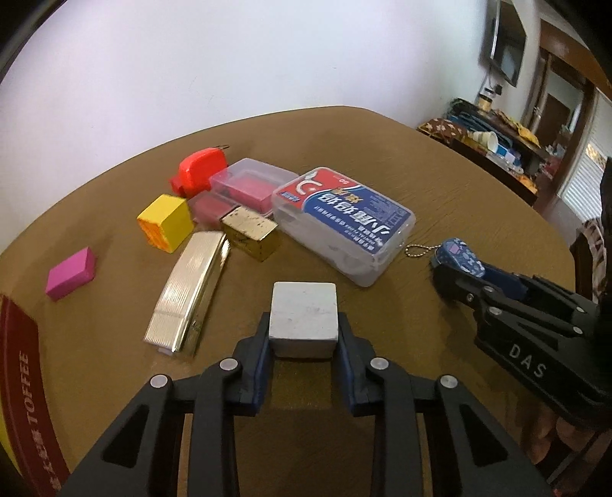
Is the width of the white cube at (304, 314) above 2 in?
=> No
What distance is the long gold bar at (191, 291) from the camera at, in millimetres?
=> The camera is 115 mm from the long gold bar at (191, 291).
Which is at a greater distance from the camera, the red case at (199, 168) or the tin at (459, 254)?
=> The red case lies farther out.
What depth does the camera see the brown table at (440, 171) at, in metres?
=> Maybe 0.265 m.
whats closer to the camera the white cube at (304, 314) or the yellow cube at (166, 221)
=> The closer one is the white cube.
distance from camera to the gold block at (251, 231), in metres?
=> 0.145 m from the camera.
